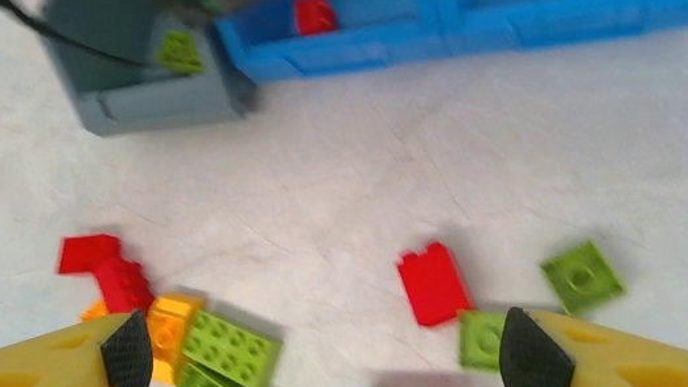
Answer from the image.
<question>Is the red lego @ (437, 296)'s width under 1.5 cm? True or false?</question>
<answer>false</answer>
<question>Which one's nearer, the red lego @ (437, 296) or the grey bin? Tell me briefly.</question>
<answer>The red lego.</answer>
